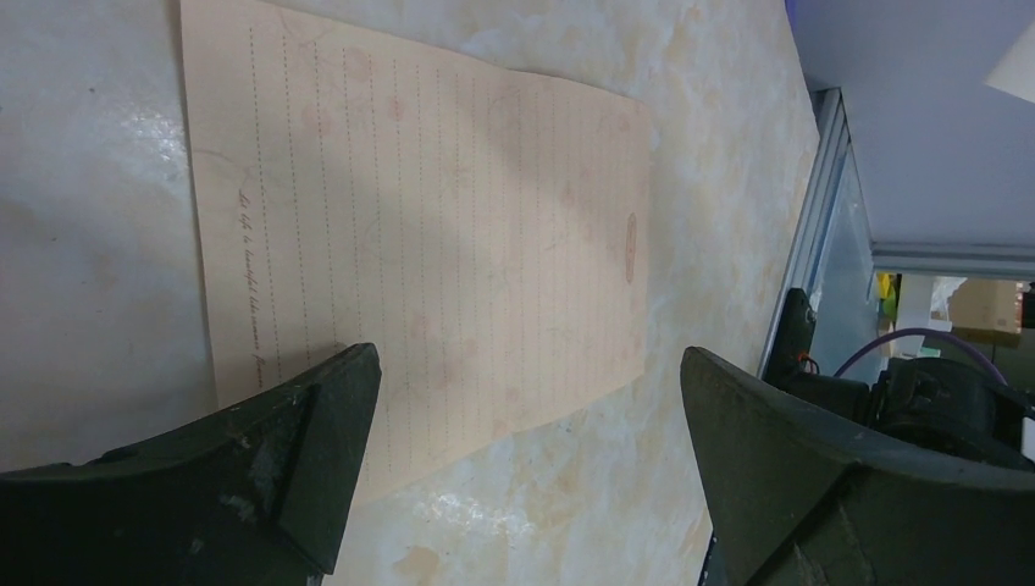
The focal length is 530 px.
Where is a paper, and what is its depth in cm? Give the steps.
Position in the image: (421, 177)
Opposite edges: (415, 43), (415, 479)
Apparent size = 479 - 43 = 436 px
Actual size ≈ 14.1 cm
Distance = focal length * actual size / apparent size = 530 * 14.1 / 436 = 17.1 cm
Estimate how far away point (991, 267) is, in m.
0.632
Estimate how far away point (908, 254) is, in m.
0.688
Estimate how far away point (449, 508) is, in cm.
19.2
